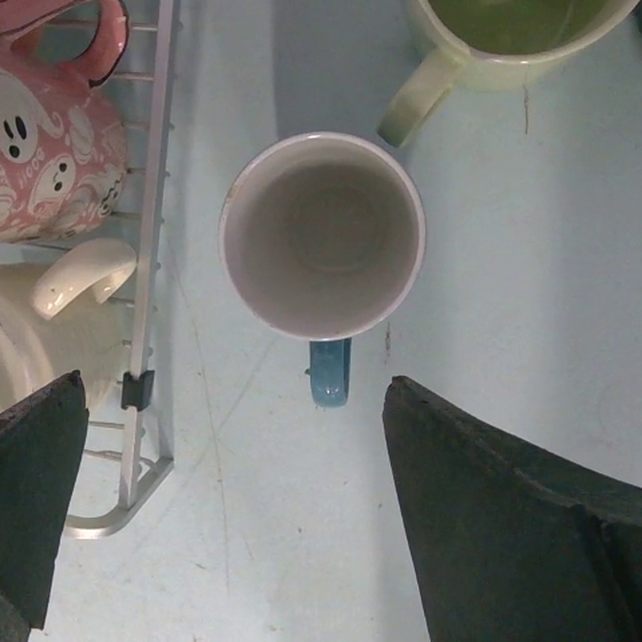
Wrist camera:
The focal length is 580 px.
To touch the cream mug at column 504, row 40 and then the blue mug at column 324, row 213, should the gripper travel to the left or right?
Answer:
left
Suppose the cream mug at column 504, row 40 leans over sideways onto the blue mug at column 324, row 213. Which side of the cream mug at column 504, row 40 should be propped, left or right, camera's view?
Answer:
left
